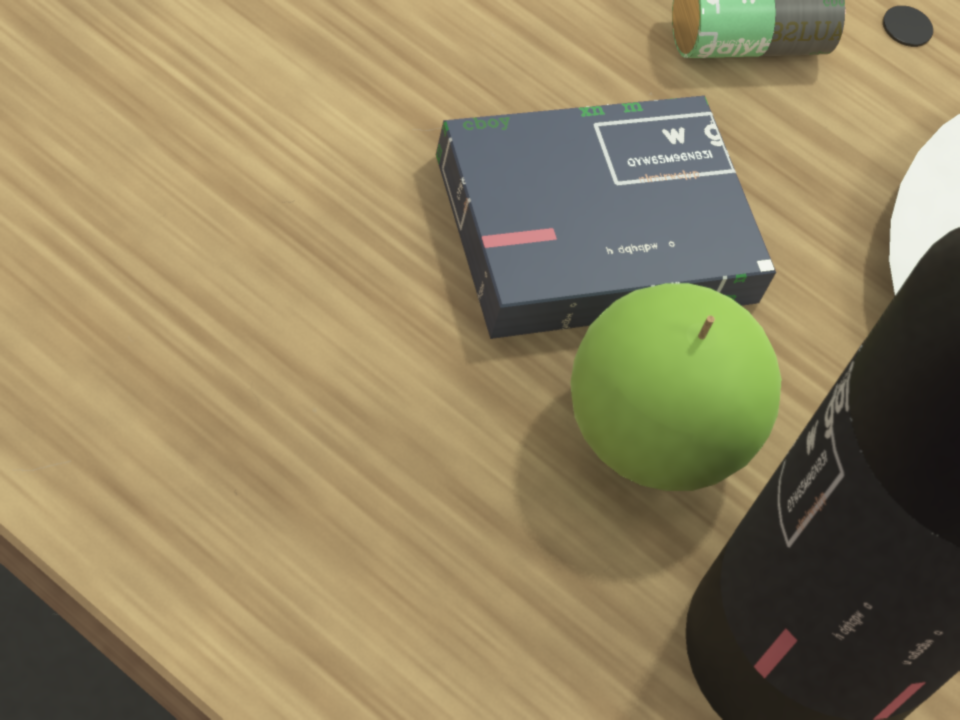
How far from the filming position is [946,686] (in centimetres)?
53.8

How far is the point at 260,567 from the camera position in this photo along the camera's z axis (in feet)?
1.705

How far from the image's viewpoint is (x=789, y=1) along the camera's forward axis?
25.45 inches

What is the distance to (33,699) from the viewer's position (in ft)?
4.710

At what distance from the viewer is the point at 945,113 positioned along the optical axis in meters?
0.672

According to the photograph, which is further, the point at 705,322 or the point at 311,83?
the point at 311,83

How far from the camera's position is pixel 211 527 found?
0.524 m

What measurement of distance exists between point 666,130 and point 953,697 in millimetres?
226

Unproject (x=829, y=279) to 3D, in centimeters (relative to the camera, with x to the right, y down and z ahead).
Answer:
(13.1, -3.0, 61.8)

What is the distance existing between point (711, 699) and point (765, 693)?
0.104 feet

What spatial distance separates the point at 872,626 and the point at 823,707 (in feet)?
0.181

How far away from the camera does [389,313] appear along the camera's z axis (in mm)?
577

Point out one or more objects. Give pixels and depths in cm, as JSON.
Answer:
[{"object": "coin", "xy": [907, 26], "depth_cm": 69.2}]

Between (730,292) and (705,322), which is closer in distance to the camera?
(705,322)

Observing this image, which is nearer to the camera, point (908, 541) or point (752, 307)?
point (908, 541)

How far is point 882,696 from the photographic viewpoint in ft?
1.529

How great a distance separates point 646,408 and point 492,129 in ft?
0.461

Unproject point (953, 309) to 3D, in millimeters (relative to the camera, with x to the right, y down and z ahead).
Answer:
(104, -11, 364)
